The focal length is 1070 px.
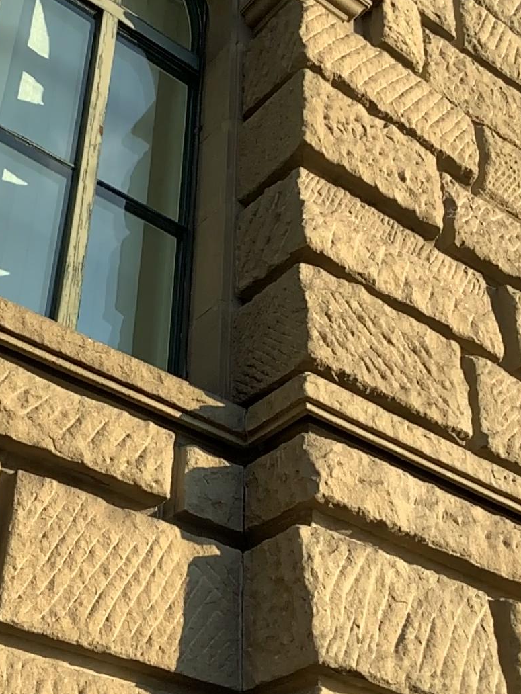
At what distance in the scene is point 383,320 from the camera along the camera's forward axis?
12.8ft

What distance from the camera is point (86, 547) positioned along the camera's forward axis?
9.67ft

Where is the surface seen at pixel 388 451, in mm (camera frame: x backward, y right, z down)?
(-3543, 421, 345)

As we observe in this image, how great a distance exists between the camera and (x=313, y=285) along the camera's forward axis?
375cm

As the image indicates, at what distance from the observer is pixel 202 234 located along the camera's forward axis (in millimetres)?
4362

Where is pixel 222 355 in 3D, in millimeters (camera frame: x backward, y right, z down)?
(-3879, -138, 33)

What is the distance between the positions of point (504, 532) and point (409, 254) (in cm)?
115

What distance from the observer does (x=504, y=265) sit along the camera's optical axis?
4.71 m

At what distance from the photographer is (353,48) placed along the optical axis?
477 cm

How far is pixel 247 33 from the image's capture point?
4868 mm

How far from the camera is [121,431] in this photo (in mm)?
3187

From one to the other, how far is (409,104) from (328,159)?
3.07ft

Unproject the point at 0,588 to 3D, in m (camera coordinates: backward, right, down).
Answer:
(-2.73, -0.67, 0.62)

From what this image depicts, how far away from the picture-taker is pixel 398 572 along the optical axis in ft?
10.8

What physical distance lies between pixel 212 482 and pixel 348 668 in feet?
2.42

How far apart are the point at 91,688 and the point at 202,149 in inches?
102
